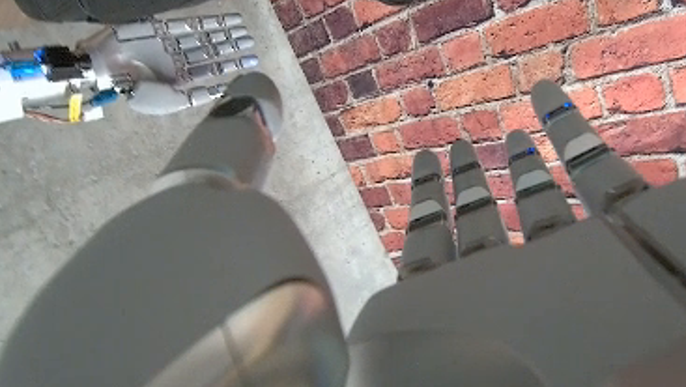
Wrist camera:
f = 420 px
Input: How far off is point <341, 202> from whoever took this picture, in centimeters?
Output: 126
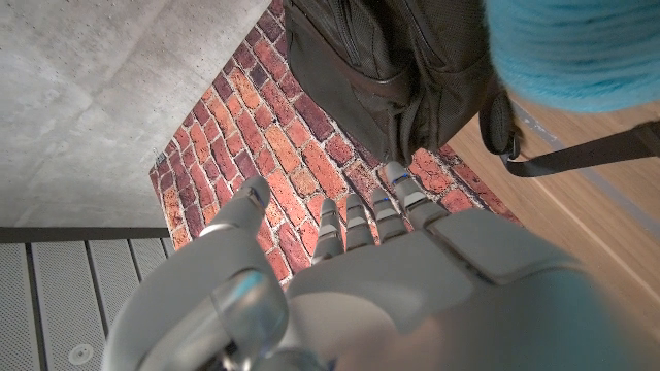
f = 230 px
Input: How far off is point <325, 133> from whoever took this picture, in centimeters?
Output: 68
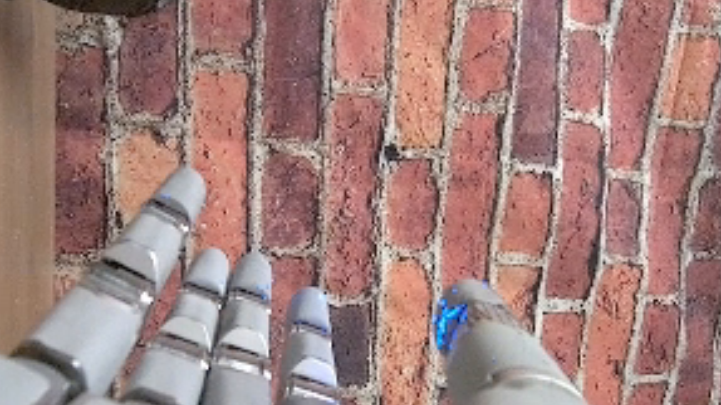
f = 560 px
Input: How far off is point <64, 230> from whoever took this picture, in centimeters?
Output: 49
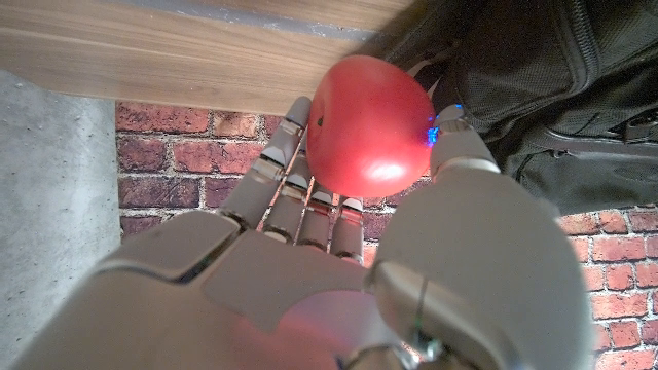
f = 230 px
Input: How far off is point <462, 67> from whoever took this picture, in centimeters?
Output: 19
